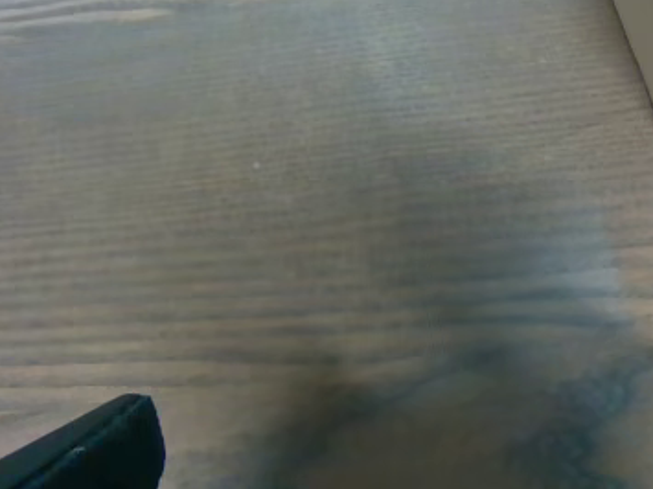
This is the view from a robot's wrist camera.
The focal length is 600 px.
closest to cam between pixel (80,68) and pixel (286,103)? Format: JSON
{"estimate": "pixel (286,103)"}

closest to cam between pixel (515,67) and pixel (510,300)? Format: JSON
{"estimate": "pixel (510,300)"}

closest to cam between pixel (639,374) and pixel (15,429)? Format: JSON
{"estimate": "pixel (639,374)"}

